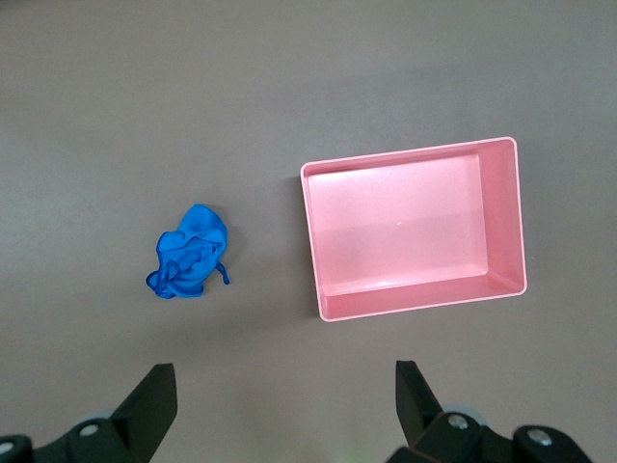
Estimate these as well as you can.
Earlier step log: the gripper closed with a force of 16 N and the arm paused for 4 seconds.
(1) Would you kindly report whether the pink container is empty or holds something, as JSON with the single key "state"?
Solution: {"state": "empty"}
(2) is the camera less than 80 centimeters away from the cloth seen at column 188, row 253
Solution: Yes
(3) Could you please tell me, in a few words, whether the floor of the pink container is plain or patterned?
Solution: Plain, with no pattern
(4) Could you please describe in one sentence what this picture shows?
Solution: A crumpled blue fabric item and a pink rectangular container rest on a grey surface, with parts of a black gripper at the bottom edge.
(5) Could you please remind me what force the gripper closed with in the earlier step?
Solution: The gripper closed with a force of 16 N.
